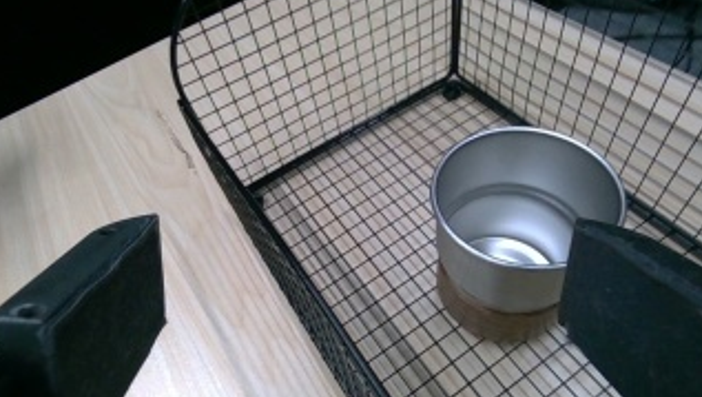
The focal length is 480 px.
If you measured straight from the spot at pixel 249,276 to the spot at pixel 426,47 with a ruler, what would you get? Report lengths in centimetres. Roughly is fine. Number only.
26
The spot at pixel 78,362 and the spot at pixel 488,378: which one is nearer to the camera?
spot at pixel 78,362
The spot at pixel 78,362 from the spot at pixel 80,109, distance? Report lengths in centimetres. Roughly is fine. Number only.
46
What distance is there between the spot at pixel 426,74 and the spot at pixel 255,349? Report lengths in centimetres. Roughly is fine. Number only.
26
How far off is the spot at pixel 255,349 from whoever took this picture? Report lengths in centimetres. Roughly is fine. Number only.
28
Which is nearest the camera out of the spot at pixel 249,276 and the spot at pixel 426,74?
spot at pixel 249,276
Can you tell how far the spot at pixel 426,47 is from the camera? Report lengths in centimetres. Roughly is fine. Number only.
43
